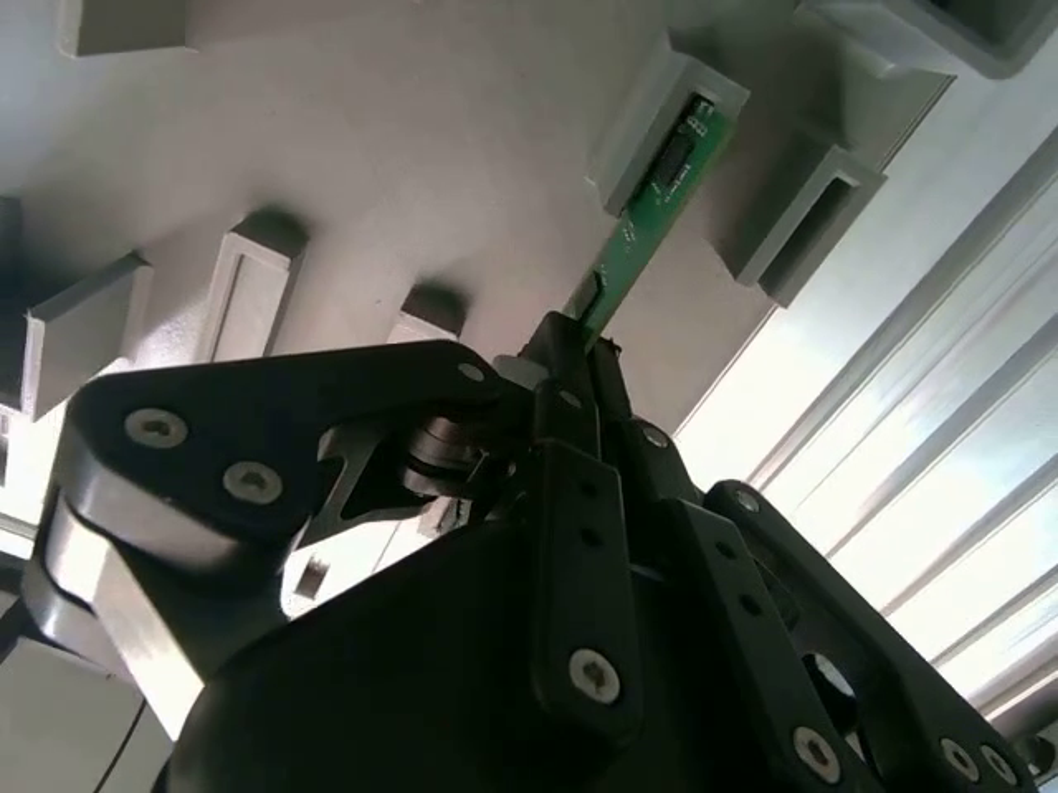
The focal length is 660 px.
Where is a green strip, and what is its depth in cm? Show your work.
Pixel: (648, 218)
Edges: (584, 324), (717, 109)
Size in the image = √((717 − 584)² + (324 − 109)²) = 253 px
True size ≈ 5.6 cm
Distance from the camera = focal length × true size ÷ size in the image = 660 × 5.6 ÷ 253 = 14.6 cm
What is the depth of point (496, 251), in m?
0.174
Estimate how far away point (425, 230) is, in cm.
17.2
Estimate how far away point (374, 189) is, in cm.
16.7
